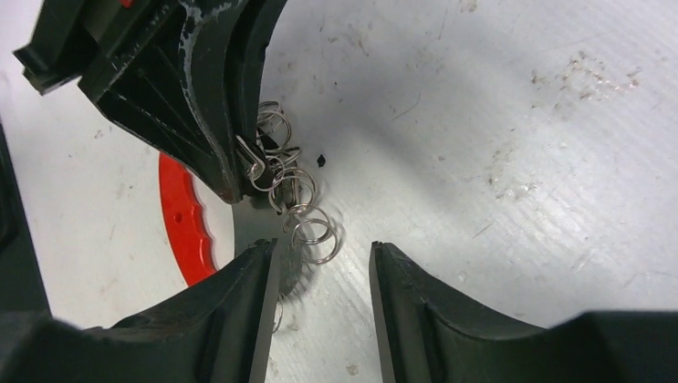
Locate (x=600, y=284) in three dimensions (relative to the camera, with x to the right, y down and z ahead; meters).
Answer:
(0.097, 0.034, 0.146)

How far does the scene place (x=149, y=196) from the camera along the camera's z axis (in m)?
0.267

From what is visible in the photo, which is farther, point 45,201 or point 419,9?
point 45,201

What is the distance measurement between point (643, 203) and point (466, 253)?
6.6 centimetres

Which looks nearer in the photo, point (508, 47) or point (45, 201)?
point (508, 47)

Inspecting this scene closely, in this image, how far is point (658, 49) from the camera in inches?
6.06

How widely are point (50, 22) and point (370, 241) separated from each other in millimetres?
149

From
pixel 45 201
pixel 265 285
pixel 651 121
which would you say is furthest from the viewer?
pixel 45 201

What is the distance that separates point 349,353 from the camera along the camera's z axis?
0.600 feet

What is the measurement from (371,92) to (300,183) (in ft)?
0.198

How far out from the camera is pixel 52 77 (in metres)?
0.148

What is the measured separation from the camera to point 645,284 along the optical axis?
14.1 centimetres

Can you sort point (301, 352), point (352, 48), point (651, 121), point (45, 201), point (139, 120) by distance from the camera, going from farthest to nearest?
point (45, 201) → point (352, 48) → point (301, 352) → point (139, 120) → point (651, 121)

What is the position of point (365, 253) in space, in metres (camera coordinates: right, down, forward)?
(0.012, 0.030, 0.190)

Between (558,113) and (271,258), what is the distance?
13.0 cm

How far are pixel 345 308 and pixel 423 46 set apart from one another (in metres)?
0.134

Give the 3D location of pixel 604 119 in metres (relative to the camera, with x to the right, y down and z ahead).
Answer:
(0.104, -0.028, 0.157)

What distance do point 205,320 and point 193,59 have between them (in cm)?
8.5

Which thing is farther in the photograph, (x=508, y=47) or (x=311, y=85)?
(x=311, y=85)

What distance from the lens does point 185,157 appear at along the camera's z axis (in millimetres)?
190

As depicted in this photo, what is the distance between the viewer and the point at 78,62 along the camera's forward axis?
0.497 ft

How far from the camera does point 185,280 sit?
0.764 ft

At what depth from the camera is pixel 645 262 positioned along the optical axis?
5.59 inches
